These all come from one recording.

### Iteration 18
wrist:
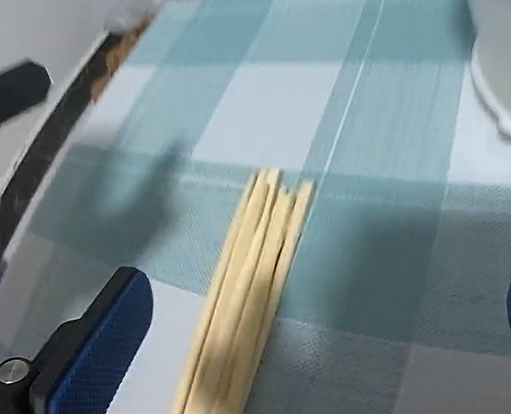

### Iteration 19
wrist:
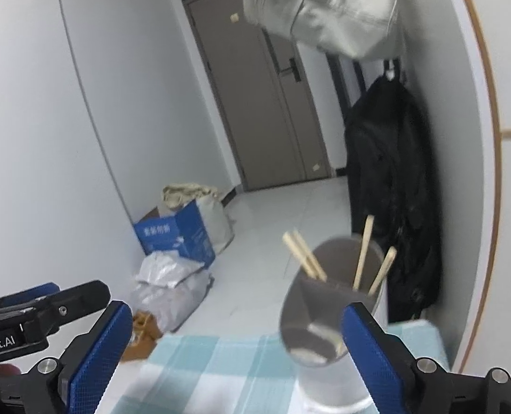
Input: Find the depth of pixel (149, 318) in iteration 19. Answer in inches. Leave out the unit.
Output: 41.7
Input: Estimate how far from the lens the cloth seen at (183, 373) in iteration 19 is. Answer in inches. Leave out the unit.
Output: 14.9
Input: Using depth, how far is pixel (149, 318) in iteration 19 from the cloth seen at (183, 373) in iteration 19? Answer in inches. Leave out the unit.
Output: 30.7
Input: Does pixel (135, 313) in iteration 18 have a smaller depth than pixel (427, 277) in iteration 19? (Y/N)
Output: Y.
